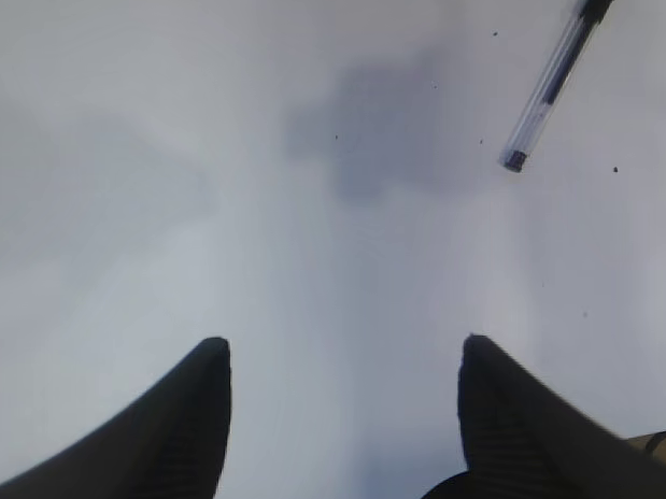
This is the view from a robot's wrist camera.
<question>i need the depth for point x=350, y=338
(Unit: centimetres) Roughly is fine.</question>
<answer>approximately 27 centimetres</answer>
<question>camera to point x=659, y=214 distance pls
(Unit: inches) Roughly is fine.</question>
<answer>approximately 11 inches</answer>
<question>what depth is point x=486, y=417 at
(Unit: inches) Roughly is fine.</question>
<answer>approximately 4 inches</answer>
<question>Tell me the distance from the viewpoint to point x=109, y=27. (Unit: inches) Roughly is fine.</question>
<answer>approximately 9 inches</answer>
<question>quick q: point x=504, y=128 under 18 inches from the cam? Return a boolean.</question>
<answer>true</answer>
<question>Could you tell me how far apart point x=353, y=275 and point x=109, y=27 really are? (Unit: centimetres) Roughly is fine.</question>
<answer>approximately 16 centimetres</answer>
